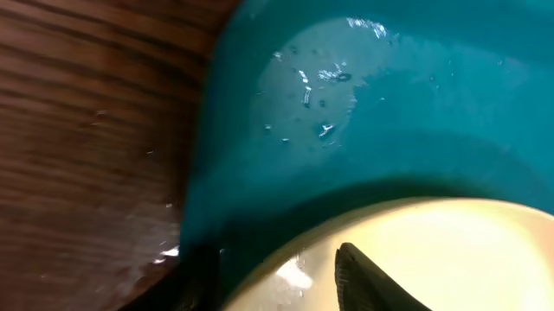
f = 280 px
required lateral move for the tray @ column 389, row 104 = right
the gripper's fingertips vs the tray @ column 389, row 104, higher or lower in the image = lower
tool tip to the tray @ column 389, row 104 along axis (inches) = 1
